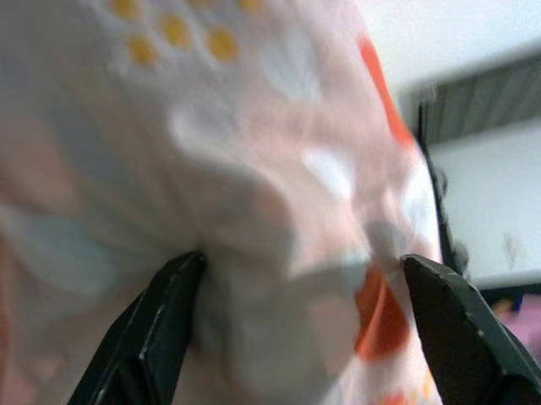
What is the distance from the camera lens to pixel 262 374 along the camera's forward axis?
0.306 feet

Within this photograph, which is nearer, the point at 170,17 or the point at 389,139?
the point at 170,17

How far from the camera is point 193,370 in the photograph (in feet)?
0.320

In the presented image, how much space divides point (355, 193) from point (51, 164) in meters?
0.088

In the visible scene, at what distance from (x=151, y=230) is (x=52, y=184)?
0.030 m

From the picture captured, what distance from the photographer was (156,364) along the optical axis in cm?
7.3

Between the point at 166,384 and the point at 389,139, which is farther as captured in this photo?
the point at 389,139

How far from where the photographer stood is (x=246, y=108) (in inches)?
3.98

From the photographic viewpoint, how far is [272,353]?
96mm

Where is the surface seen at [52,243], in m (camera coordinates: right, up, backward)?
(-0.062, -0.011, -0.097)

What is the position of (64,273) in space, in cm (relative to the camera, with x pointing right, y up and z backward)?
(-6.0, -2.0, -9.9)

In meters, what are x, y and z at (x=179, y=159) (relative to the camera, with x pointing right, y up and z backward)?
(-0.024, 0.011, -0.090)

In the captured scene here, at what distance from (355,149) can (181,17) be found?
60 mm

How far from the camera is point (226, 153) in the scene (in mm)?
96

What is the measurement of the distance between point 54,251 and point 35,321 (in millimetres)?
20

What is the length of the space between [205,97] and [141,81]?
1.6cm

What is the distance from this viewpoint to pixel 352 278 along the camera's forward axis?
0.318ft

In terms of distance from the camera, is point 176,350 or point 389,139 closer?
point 176,350

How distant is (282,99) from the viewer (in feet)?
0.324

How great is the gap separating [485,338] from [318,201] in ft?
0.161

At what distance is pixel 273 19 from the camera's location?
0.092 meters
